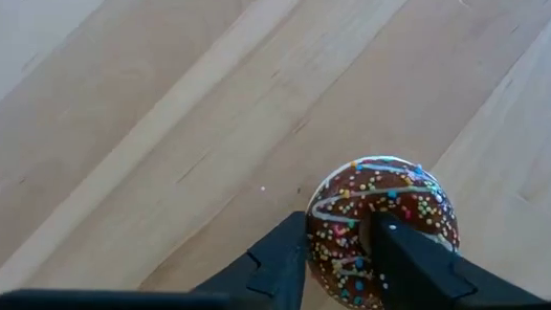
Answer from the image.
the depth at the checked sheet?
I'd need a view that shows the checked sheet, and this one doesn't.
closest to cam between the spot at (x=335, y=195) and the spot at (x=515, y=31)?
the spot at (x=335, y=195)
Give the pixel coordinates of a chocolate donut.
(x=336, y=239)
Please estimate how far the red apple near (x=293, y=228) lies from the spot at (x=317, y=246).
I don't see a red apple.
